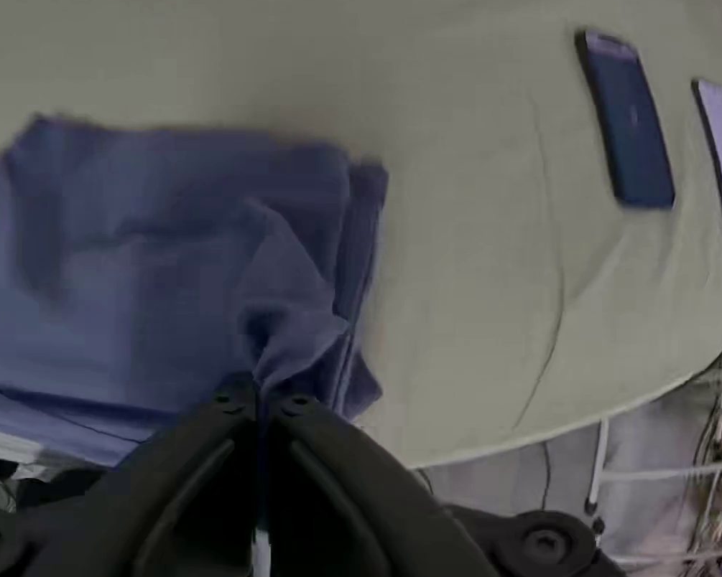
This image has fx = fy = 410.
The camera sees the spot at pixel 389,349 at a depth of 21.4 cm.
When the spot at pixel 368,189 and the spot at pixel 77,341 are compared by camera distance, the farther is the spot at pixel 368,189.
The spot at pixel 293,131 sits 20.9 cm from the camera.
